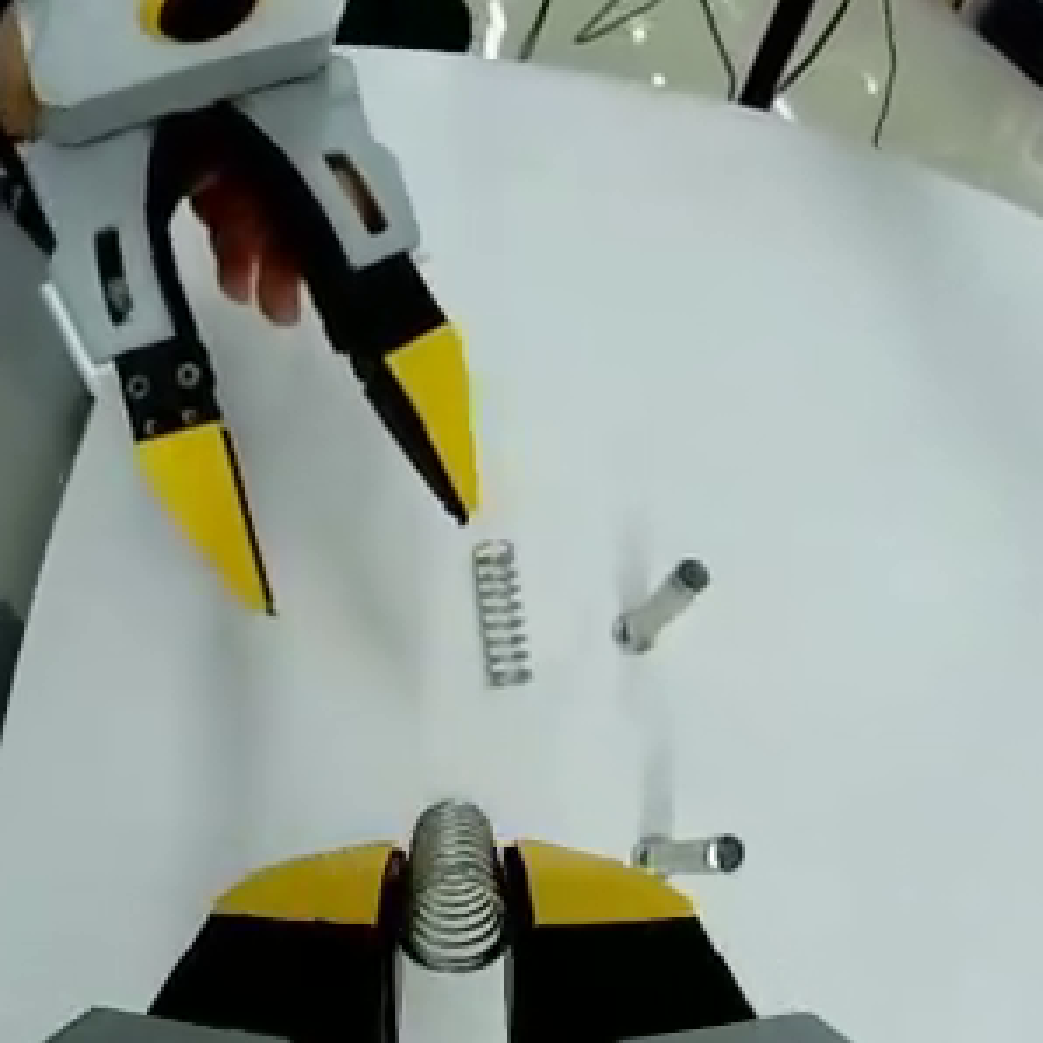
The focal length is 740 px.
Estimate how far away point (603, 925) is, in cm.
8.1
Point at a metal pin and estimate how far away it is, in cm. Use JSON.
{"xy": [645, 624], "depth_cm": 24.4}
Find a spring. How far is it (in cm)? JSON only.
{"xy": [505, 635], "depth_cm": 25.8}
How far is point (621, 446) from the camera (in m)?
0.302
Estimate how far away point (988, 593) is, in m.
0.286
